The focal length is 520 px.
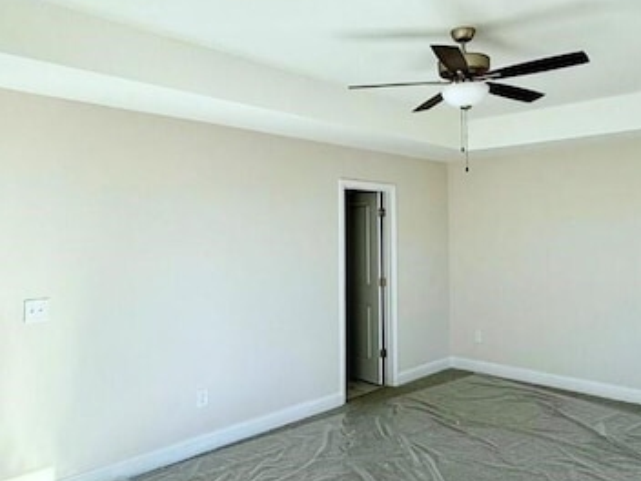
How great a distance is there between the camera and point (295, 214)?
449cm

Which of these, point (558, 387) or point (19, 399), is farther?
point (558, 387)

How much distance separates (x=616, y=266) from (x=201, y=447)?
4202mm

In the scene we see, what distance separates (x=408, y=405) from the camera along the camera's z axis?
4.89 meters

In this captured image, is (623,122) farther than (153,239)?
Yes

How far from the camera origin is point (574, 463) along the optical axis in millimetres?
3669

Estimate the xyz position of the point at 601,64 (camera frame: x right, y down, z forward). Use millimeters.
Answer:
(1922, -1203, 3786)

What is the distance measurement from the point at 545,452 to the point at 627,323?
1.98m

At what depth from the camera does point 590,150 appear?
5.38m

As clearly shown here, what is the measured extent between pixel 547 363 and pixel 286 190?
341cm

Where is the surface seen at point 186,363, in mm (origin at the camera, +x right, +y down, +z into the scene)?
(-985, 900, 3684)

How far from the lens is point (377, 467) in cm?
354

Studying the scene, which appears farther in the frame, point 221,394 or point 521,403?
point 521,403

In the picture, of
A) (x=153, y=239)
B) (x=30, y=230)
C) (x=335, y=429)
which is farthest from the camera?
(x=335, y=429)

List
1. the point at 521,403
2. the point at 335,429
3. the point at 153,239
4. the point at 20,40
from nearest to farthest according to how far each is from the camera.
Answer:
1. the point at 20,40
2. the point at 153,239
3. the point at 335,429
4. the point at 521,403

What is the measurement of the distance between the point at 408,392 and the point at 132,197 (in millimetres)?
3409

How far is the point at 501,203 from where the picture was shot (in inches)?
236

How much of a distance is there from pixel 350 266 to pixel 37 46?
4.07 m

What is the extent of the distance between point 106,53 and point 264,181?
5.69ft

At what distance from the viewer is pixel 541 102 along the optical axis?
15.7ft

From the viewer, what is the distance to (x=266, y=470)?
11.3ft

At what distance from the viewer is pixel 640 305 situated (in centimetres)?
509

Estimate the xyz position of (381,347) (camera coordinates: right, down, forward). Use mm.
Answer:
(633, 1161, 5624)
